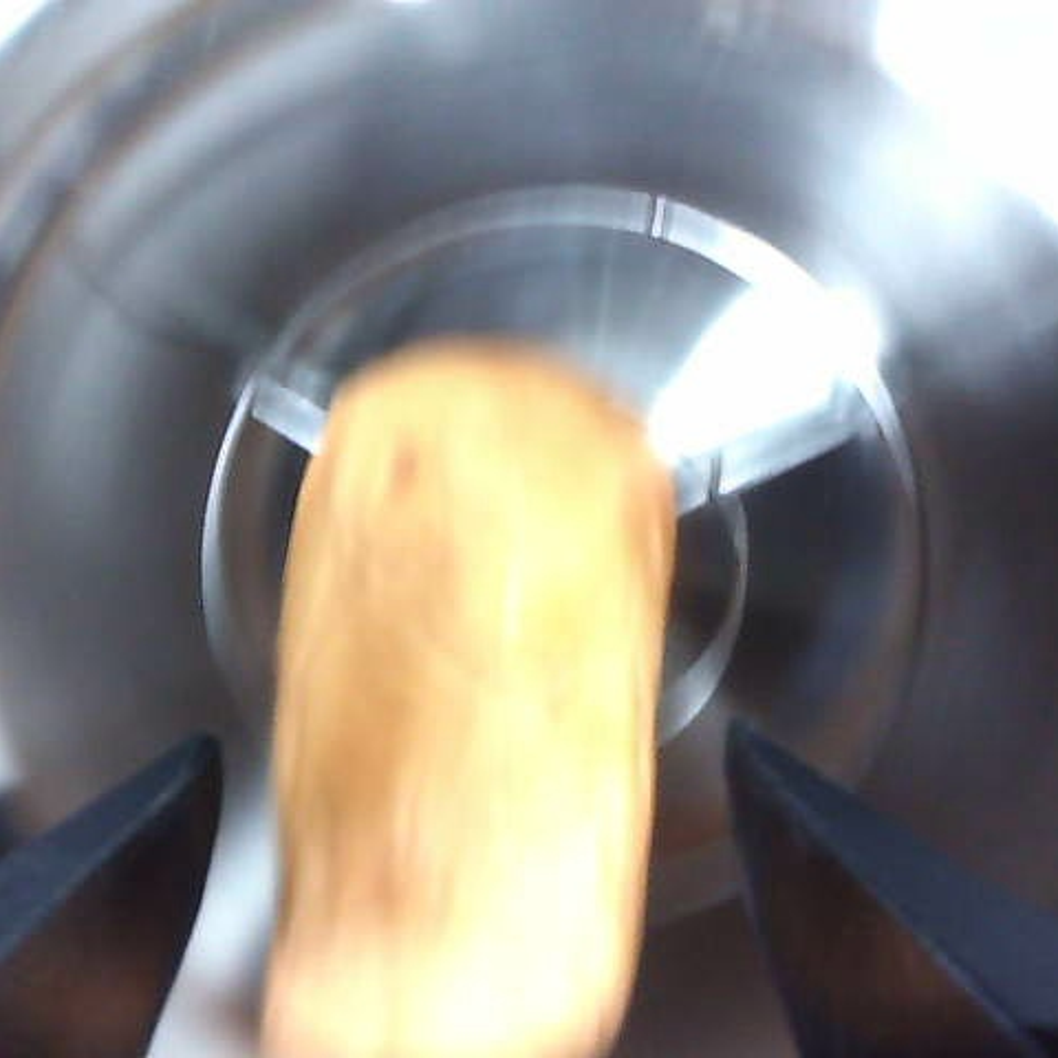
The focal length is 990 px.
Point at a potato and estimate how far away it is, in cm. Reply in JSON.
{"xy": [477, 706], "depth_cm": 10.5}
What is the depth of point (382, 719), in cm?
10.7
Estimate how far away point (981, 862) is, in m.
0.151
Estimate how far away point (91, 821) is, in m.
0.098
